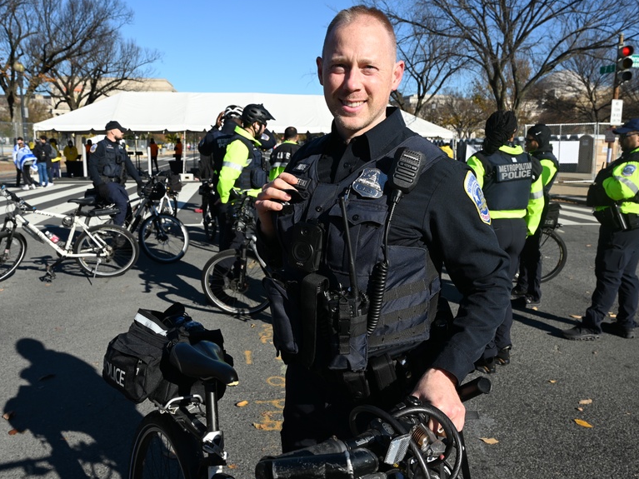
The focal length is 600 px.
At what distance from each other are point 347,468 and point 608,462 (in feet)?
9.18

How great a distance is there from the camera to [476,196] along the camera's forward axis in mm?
1772

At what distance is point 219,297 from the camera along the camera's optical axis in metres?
6.60

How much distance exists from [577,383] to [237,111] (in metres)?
6.28

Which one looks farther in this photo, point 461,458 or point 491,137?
point 491,137

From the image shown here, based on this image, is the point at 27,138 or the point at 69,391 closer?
the point at 69,391

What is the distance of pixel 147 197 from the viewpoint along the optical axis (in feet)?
29.8

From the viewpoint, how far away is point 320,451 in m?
1.39

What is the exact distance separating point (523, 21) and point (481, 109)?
36.3 metres

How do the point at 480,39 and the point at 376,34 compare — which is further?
the point at 480,39

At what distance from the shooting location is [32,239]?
34.5 feet

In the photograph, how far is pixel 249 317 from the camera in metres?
6.41

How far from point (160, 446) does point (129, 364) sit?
1.17ft

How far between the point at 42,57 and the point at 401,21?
93.3 ft

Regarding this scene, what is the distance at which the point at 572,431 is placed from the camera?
12.6 feet

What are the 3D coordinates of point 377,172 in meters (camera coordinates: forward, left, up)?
(1.75, -0.17, 0.19)

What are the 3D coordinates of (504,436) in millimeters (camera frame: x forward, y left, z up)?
(3778, -1158, -1236)

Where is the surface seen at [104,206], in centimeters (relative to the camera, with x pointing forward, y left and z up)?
(872, 312, 48)

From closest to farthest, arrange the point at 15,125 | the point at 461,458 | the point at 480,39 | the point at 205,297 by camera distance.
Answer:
the point at 461,458, the point at 205,297, the point at 480,39, the point at 15,125

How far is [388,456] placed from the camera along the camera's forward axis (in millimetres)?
1310

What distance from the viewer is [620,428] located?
389 cm

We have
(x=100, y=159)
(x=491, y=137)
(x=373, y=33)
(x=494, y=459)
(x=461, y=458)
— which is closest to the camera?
(x=461, y=458)

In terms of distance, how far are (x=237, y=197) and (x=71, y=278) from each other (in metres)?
2.57
